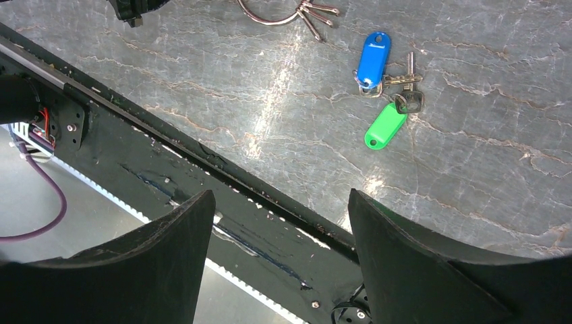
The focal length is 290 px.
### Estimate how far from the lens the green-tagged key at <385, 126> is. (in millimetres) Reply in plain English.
Measured from the camera, the green-tagged key at <385, 126> is 268 millimetres away.

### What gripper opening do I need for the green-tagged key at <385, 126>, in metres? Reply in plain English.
A gripper closing on the green-tagged key at <385, 126> needs an opening of about 0.02 metres.

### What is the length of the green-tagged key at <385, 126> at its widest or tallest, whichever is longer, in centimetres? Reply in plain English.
From one end to the other, the green-tagged key at <385, 126> is roughly 4 centimetres.

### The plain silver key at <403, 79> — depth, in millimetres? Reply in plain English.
The plain silver key at <403, 79> lies at roughly 252 millimetres from the camera.

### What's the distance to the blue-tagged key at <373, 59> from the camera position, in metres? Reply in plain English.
Looking through the camera, the blue-tagged key at <373, 59> is about 0.25 metres away.

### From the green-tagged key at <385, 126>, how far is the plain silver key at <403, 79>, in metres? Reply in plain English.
The plain silver key at <403, 79> lies at a distance from the green-tagged key at <385, 126> of about 0.04 metres.

